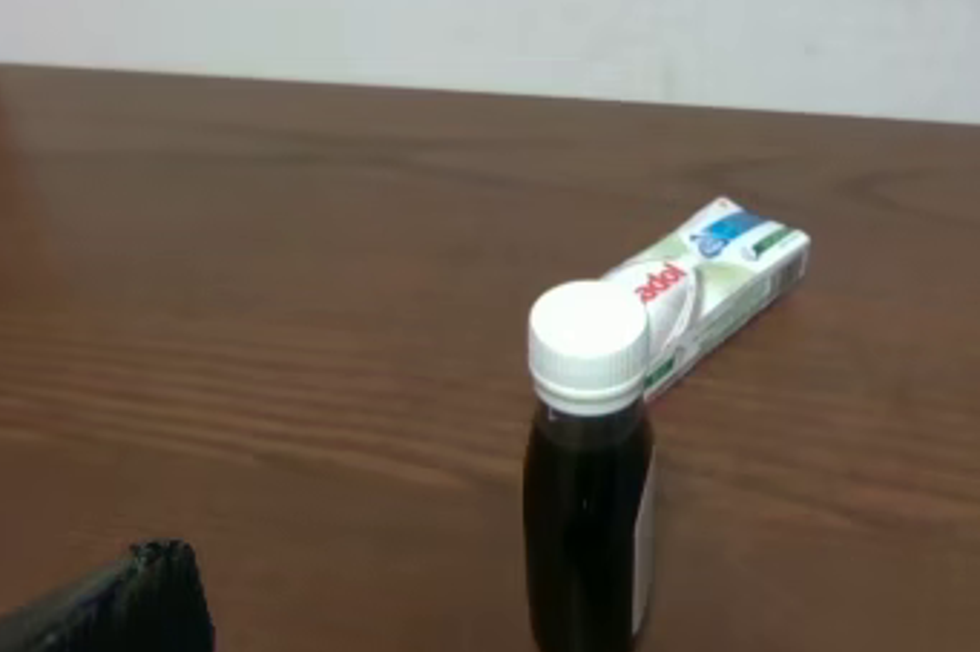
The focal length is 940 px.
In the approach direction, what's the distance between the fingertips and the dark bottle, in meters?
0.119
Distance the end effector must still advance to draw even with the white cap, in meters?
0.124
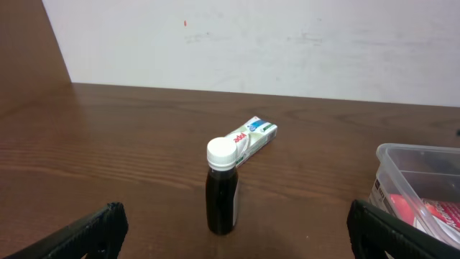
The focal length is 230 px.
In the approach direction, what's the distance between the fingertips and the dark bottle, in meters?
0.119
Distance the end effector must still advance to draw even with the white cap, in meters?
0.124
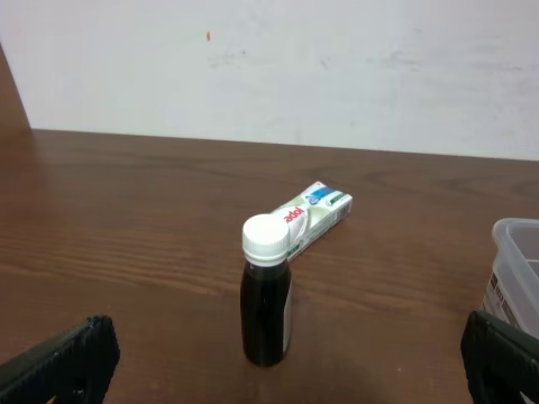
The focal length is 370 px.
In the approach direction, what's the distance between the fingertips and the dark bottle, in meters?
0.119
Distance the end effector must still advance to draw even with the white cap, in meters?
0.122
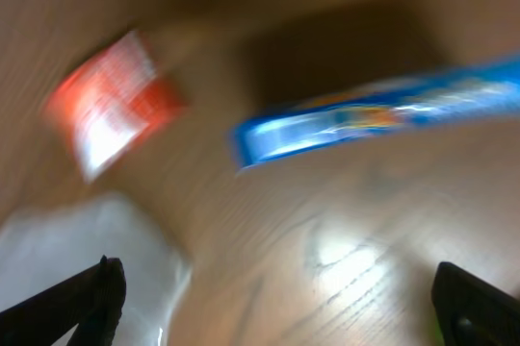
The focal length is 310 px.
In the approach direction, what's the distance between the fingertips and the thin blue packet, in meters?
0.093
